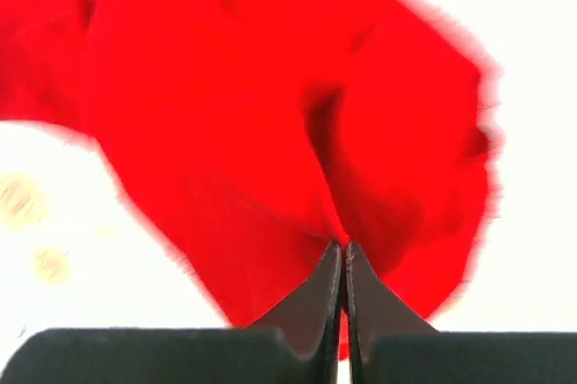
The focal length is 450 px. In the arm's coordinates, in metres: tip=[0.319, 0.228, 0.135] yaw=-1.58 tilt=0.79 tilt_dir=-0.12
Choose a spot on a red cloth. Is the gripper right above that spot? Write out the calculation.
Red cloth: pixel (272, 107)
Going straight down, the gripper lands at: (323, 204)
Error right in the picture: about -0.027 m
Error up in the picture: about 0.054 m
Picture right, in the arm's axes = (cos(yaw), sin(yaw)) = (cos(-1.58), sin(-1.58)) = (-0.009, -1.000)
Picture up, in the arm's axes = (-sin(yaw), cos(yaw)) = (1.000, -0.009)
Move = error right * picture right + error up * picture up = -0.027 * (-0.009, -1.000) + 0.054 * (1.000, -0.009) = (0.054, 0.027) m
Goal = tip + move = (0.319, 0.228) + (0.054, 0.027) = (0.373, 0.255) m
Distance to move = sqrt(0.054^2 + 0.027^2) = 0.060 m
Lined up (within 0.02 m)? 0.060 >= 0.02, so no
